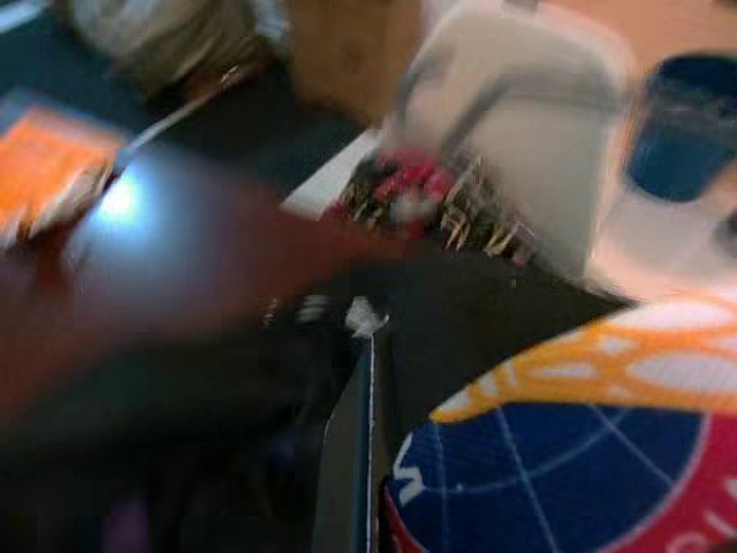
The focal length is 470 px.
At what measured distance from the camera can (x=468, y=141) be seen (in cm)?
56.1

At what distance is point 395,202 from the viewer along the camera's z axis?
1.833 ft

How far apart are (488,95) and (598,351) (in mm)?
515

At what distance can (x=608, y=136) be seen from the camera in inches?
18.16

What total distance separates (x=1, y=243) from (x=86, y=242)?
2.58 inches

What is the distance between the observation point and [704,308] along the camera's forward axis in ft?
0.211

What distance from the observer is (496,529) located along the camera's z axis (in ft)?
0.193

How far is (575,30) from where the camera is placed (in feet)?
1.493

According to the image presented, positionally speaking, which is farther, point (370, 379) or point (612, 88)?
point (612, 88)

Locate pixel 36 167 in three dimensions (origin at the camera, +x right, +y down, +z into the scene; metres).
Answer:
(-0.309, -0.098, 0.428)

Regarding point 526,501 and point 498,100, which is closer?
point 526,501

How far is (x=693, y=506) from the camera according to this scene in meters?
0.051

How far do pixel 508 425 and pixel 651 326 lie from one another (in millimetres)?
23

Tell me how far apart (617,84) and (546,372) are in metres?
0.469

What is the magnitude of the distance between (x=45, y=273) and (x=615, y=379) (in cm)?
42.7

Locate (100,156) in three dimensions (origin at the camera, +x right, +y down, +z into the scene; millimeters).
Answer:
(-255, -111, 438)

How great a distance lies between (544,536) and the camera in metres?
0.060

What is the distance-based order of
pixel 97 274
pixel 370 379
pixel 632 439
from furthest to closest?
pixel 97 274 > pixel 370 379 > pixel 632 439

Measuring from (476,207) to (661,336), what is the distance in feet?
1.508

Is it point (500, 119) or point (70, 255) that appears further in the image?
point (500, 119)

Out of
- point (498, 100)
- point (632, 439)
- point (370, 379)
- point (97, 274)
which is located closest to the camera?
point (632, 439)

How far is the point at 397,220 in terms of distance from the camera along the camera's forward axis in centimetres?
54.0

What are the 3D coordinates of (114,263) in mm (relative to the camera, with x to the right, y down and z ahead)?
(-207, -9, 373)
